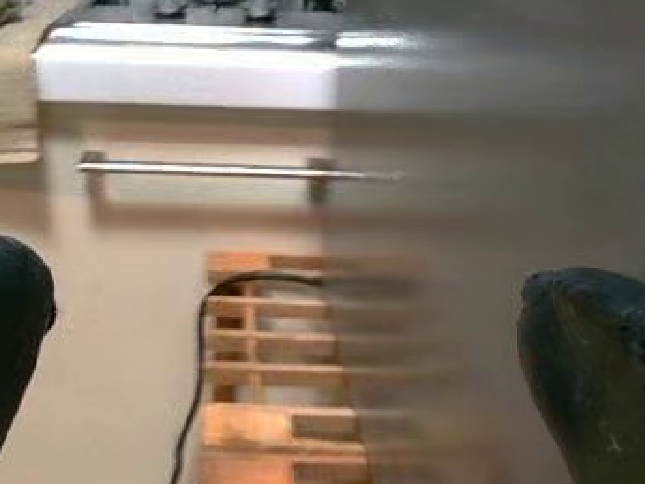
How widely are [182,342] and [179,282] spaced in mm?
61

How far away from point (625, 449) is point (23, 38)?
1.906 feet

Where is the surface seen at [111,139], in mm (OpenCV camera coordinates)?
(-168, -81, 588)

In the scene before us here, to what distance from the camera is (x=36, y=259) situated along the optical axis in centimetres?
9.8

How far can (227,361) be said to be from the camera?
532mm

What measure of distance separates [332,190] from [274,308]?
100mm

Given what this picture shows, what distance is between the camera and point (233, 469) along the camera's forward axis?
1.310ft

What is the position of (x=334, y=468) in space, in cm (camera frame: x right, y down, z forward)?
(0.5, 11.9, 40.9)

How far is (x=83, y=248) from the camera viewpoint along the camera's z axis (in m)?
0.630

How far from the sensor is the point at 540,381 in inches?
4.05

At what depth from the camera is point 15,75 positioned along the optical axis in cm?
53.6

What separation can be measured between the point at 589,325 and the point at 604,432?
0.012 metres

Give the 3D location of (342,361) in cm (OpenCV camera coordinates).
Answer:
(1.1, 7.8, 50.6)

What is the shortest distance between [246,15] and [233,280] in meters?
0.227

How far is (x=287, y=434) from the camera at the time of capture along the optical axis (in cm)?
42.4

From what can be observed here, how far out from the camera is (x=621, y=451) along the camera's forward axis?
84 millimetres

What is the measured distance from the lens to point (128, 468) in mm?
735

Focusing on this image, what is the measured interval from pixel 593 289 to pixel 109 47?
1.777 ft
